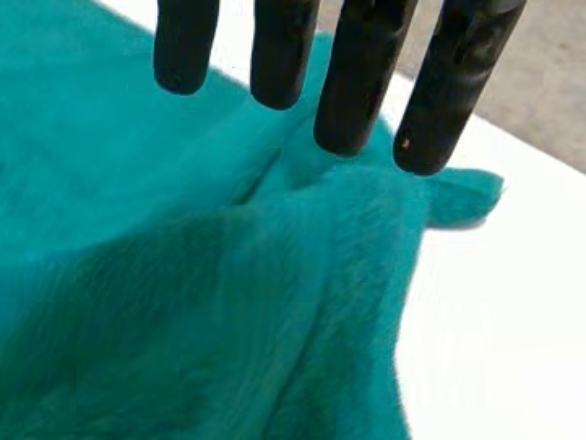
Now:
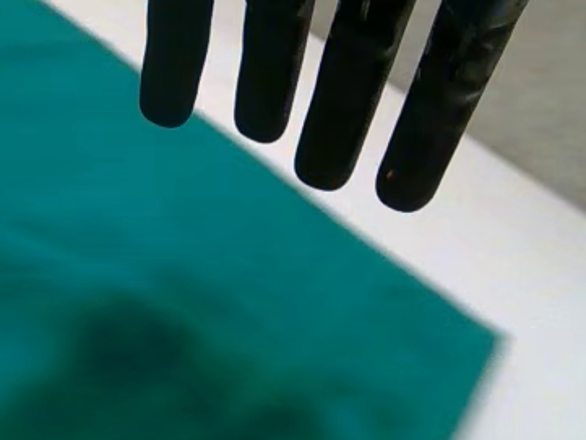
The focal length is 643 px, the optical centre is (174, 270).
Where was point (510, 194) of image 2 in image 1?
[546, 181]
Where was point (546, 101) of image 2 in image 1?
[574, 79]
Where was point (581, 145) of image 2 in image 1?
out of view
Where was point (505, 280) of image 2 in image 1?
[560, 275]
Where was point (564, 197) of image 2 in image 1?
out of view
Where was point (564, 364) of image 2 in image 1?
out of view
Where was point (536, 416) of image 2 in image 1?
out of view
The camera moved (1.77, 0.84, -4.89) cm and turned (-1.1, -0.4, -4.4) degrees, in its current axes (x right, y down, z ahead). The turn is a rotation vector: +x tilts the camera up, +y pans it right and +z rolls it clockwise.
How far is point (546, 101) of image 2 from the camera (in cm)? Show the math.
Match in image 1: (574, 79)
Lens distortion: too large to triangulate
Estimated depth ~ 60.8 cm
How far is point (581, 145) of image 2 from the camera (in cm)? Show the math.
Match in image 1: out of view, so can't triangulate
Estimated depth ~ 60.5 cm
